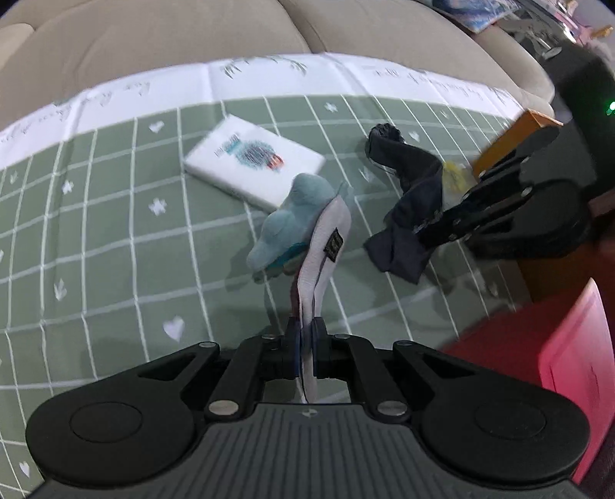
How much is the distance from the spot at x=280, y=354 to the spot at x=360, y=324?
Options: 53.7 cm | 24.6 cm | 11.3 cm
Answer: 11.3 cm
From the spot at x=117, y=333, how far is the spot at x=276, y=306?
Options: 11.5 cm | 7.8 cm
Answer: 11.5 cm
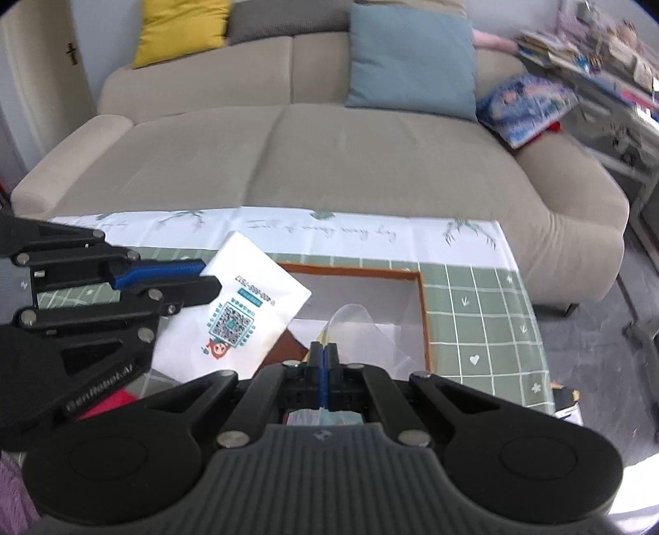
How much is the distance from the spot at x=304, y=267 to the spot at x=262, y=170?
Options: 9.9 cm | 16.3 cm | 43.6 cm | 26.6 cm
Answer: 43.6 cm
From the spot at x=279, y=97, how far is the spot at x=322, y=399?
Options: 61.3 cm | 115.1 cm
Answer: 115.1 cm
